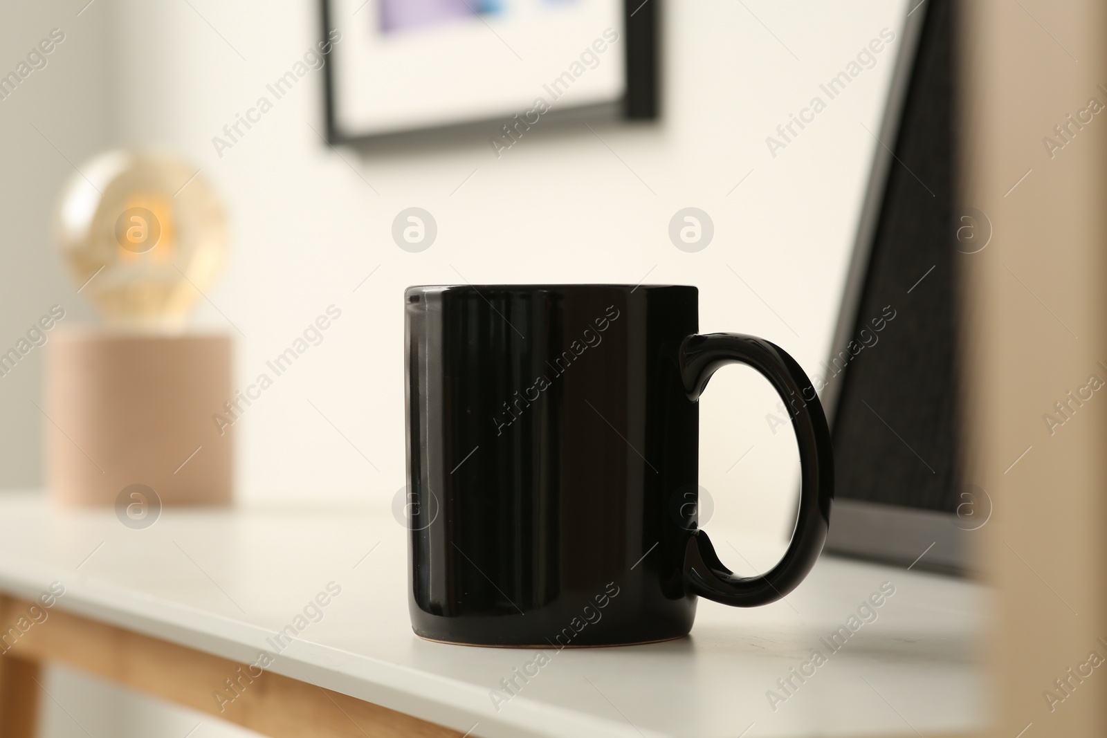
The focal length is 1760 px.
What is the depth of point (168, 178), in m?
0.905
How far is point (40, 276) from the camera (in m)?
1.250
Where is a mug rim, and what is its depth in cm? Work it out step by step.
Location: (546, 287)
Edge pixels: (404, 289), (697, 287)
Size in pixels = √((697 - 404)² + (289 - 287)²) = 293 px
Real size ≈ 7.9 cm
Distance = focal length × real size / size in pixels = 1760 × 7.9 / 293 = 47.5 cm
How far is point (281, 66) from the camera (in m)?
1.062
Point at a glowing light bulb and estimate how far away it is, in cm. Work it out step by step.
Location: (142, 237)
Edge pixels: (108, 153), (177, 328)
Size in pixels = √((177 - 108)² + (328 - 153)²) = 188 px
Real size ≈ 9.6 cm
Distance = focal length × real size / size in pixels = 1760 × 9.6 / 188 = 89.9 cm
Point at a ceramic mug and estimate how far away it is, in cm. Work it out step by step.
Location: (578, 464)
Edge pixels: (409, 427), (827, 520)
Size in pixels = √((827 - 409)² + (520 - 427)²) = 428 px
Real size ≈ 11.7 cm
Distance = focal length × real size / size in pixels = 1760 × 11.7 / 428 = 48.1 cm
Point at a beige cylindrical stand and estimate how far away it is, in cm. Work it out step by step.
Location: (138, 417)
Edge pixels: (47, 404), (230, 431)
Size in pixels = √((230 - 47)² + (431 - 404)²) = 185 px
Real size ≈ 9.1 cm
Distance = focal length × real size / size in pixels = 1760 × 9.1 / 185 = 86.6 cm
